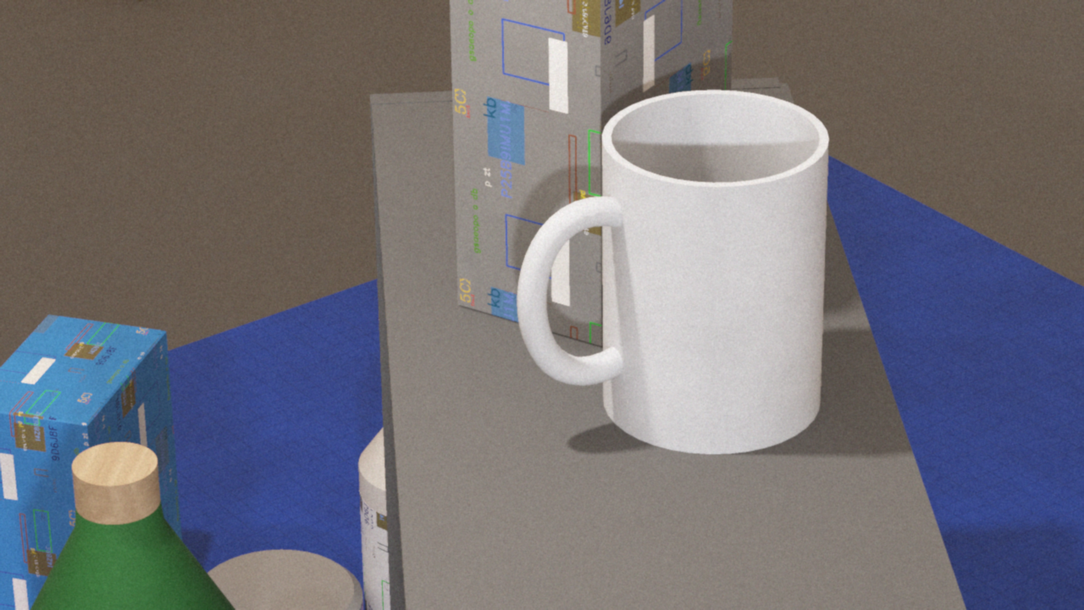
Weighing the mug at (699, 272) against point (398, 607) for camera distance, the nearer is the mug at (699, 272).
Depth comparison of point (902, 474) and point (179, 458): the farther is point (179, 458).
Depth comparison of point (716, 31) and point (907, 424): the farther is point (907, 424).
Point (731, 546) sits 1.1 m from the camera.
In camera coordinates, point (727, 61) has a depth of 1.2 m.
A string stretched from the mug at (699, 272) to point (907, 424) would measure 0.7 m.
